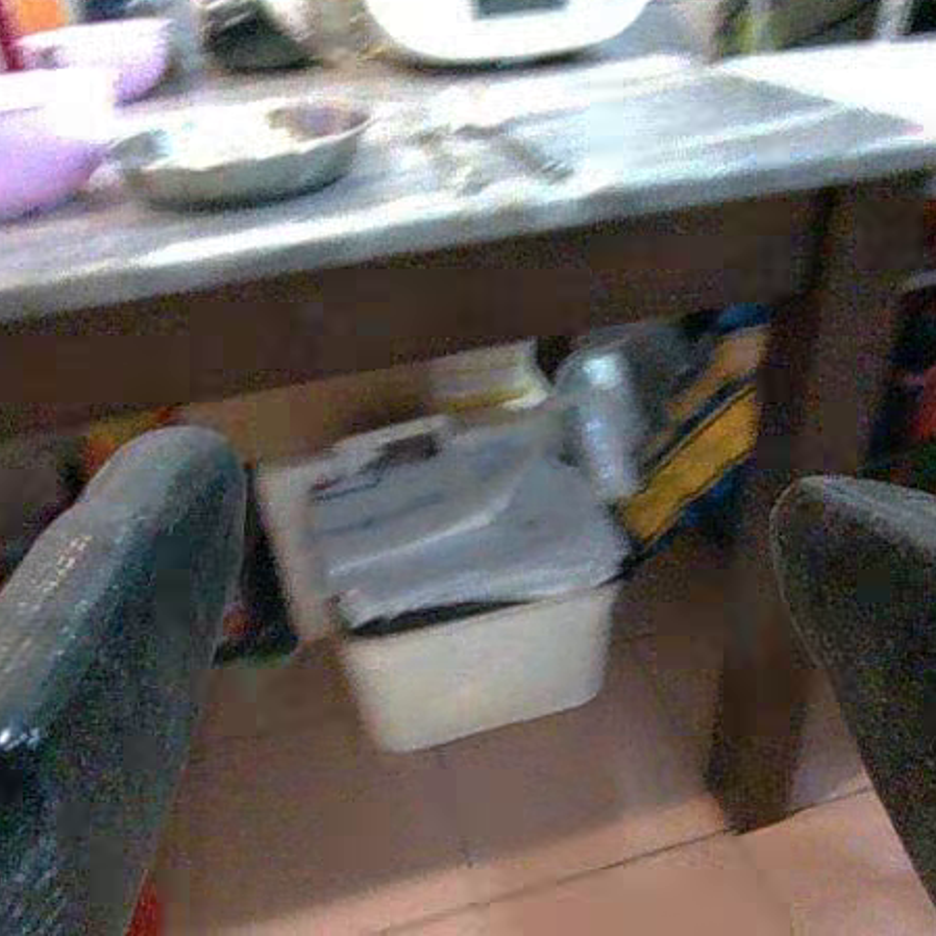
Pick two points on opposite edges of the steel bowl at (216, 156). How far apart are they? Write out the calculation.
Physical size: about 14.0 cm
Edge pixels: (118, 164), (357, 145)
Size in pixels = sqrt((357 - 118)^2 + (164 - 145)^2) = 240 px
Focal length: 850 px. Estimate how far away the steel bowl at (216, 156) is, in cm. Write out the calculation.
Distance = focal length * physical size / size in pixels = 850 * 14.0 / 240 = 49.6 cm
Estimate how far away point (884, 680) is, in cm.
8.2
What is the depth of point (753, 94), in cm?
61.4
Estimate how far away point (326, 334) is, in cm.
45.7
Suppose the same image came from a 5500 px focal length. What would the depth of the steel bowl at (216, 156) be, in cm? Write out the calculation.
Distance = focal length * physical size / size in pixels = 5500 * 14.0 / 240 = 320.8 cm
